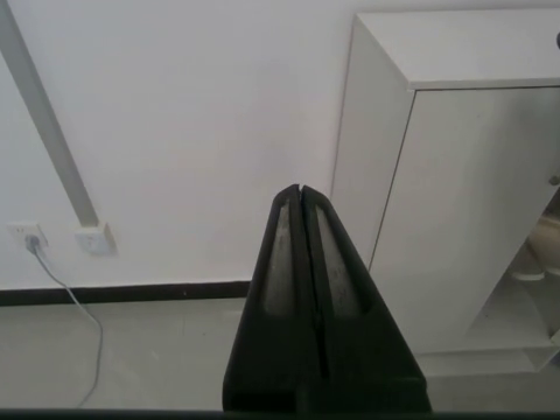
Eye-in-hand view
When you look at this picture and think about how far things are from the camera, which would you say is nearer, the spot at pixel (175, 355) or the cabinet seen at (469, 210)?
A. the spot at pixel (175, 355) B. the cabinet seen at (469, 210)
B.
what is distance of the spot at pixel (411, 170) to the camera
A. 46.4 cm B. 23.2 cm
A.
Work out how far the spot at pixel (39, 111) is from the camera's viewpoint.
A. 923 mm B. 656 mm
B.
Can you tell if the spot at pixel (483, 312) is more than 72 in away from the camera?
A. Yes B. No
B.
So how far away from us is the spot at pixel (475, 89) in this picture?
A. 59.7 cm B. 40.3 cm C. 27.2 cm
B.
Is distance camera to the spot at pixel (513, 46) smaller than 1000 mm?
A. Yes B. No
A.
